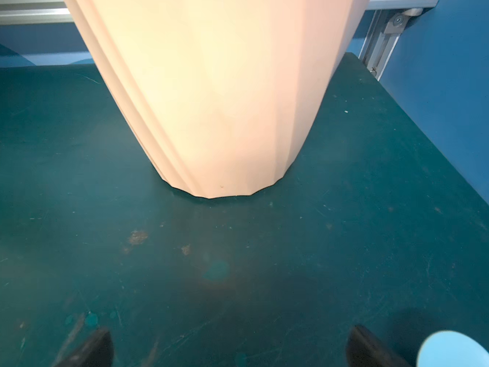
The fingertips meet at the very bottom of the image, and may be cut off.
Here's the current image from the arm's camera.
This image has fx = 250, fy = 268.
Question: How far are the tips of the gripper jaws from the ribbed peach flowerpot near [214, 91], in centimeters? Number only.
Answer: 11.4

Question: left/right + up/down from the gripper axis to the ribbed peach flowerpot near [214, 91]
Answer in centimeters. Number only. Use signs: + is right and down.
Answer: [-0.6, -7.9]

